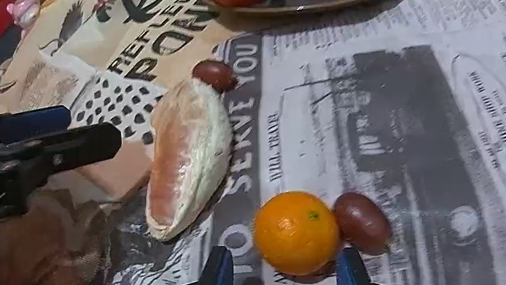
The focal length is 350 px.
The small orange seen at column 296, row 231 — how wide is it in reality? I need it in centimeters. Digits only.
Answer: 3
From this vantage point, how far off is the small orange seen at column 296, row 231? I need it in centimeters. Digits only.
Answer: 13
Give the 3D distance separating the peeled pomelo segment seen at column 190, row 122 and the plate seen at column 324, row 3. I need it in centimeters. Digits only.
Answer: 12
